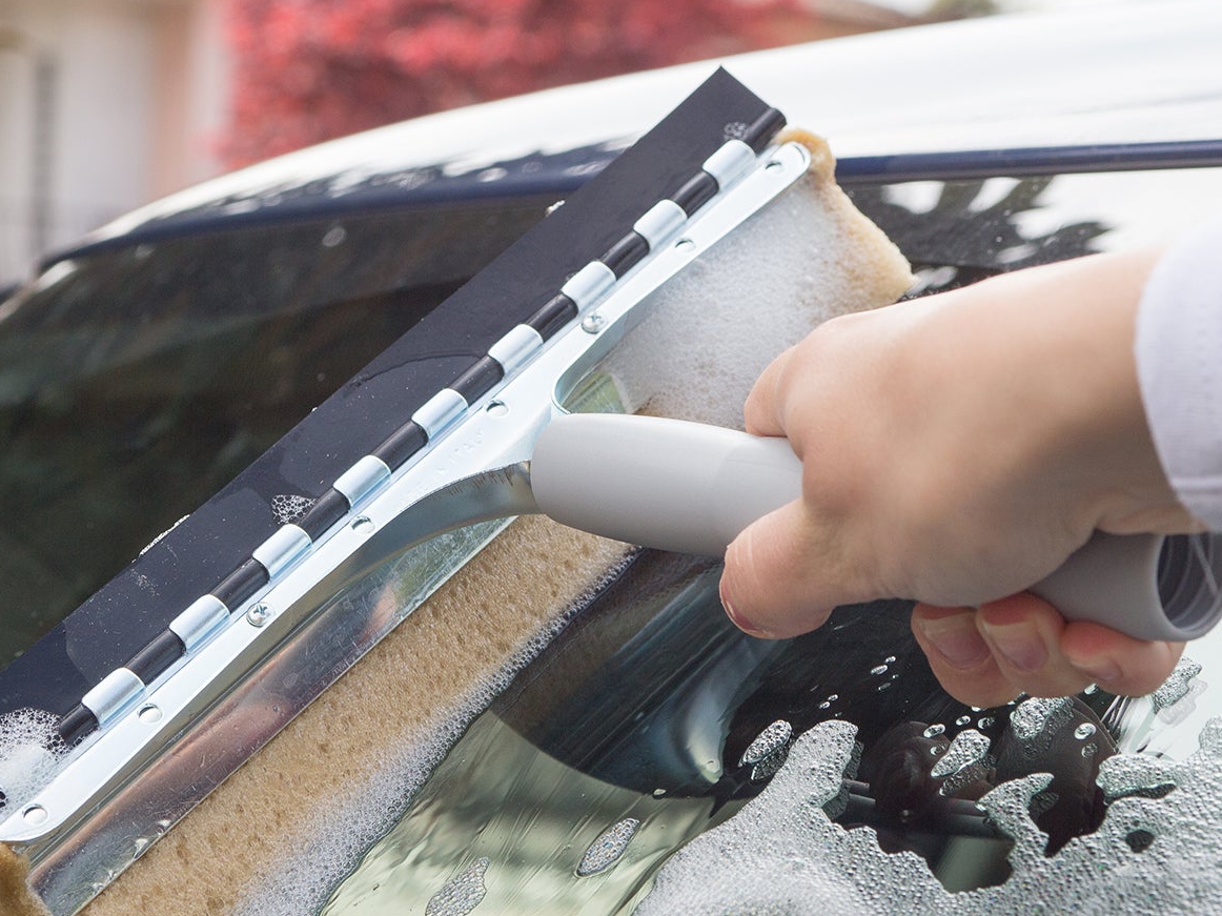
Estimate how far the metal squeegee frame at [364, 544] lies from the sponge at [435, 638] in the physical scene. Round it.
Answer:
I get 4 cm.
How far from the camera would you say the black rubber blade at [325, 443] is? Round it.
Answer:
It's 57 cm away.
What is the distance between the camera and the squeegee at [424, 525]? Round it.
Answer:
Its depth is about 56 cm.
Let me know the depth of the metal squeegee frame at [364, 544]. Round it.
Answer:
The metal squeegee frame at [364, 544] sits about 55 cm away.
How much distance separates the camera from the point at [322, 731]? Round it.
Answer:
It's about 56 cm away.
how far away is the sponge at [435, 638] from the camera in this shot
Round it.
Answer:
Its depth is about 58 cm.
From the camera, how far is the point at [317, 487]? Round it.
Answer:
Approximately 55 cm.
